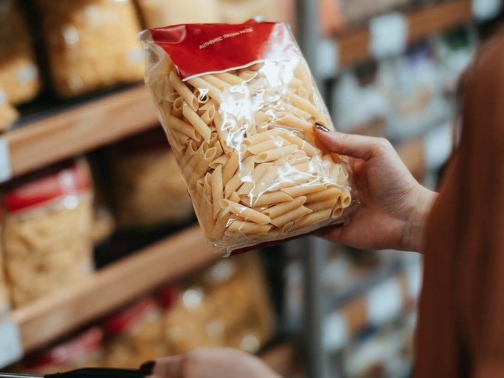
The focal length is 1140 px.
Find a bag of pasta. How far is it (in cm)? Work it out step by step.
Location: (246, 130)
Opposite edges: (191, 25), (298, 233)
Apparent size = √((298 − 191)² + (233 − 25)²) = 234 px
Actual size ≈ 21.1 cm
Distance from the camera = focal length × actual size / apparent size = 1140 × 21.1 / 234 = 102.8 cm
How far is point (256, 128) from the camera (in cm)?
102.2
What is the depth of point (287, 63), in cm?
106.1
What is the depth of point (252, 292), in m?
1.706
